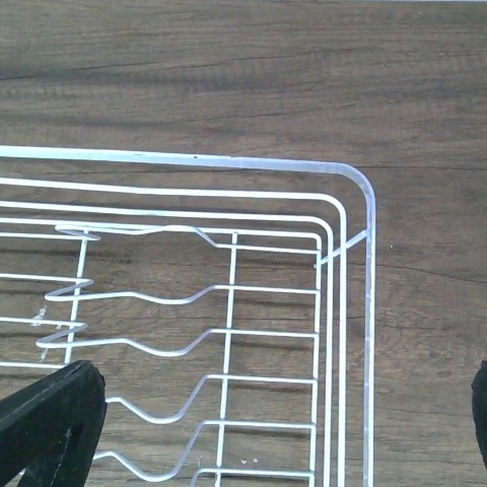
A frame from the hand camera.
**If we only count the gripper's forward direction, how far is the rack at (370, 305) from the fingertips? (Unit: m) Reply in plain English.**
The rack at (370, 305): 0.090 m.

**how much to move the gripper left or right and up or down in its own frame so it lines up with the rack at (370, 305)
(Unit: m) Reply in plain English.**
Shift 0.040 m right and 0.037 m down.

